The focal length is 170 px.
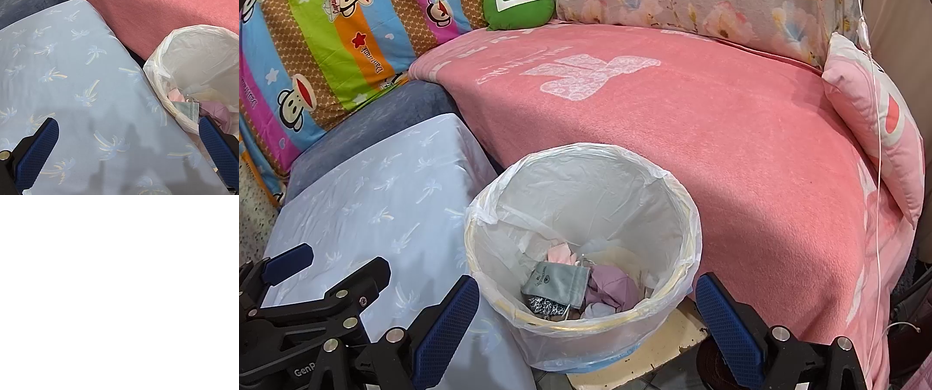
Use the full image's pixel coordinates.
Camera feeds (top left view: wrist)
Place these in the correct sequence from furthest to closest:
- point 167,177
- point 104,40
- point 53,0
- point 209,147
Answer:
point 53,0 > point 104,40 > point 167,177 > point 209,147

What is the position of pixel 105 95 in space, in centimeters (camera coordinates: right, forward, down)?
(-2.2, 27.1, -0.2)

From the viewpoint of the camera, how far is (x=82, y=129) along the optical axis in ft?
0.80

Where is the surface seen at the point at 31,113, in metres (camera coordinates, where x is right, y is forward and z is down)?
(-0.149, 0.266, 0.032)

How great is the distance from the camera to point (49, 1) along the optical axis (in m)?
0.65

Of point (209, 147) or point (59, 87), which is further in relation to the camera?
point (59, 87)

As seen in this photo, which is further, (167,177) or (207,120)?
(167,177)

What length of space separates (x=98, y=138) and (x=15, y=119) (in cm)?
15.5

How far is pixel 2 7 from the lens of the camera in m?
0.60

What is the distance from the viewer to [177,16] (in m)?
0.36

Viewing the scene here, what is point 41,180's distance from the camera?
0.21m

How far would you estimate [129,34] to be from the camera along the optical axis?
1.746ft

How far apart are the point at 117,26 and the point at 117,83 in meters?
0.35

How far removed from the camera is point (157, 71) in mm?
261

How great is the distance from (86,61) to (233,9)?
0.36 meters

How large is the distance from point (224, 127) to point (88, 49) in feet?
1.14

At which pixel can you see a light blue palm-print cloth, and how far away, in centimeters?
[35,81], 30.5 centimeters

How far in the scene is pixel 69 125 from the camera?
25.0 cm
